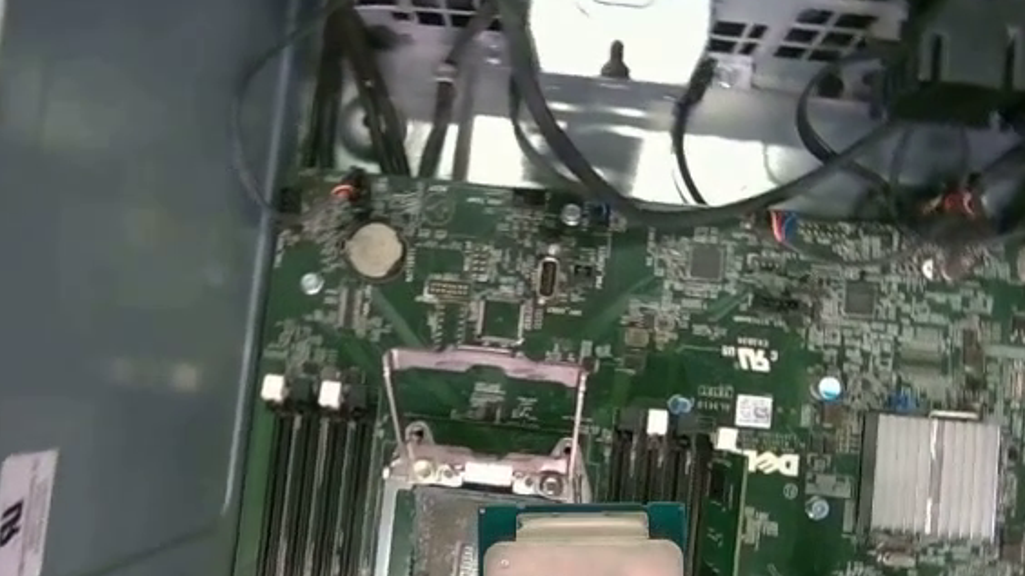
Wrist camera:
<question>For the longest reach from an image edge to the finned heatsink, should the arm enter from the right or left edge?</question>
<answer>left</answer>
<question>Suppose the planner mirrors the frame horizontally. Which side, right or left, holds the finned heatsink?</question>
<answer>left</answer>
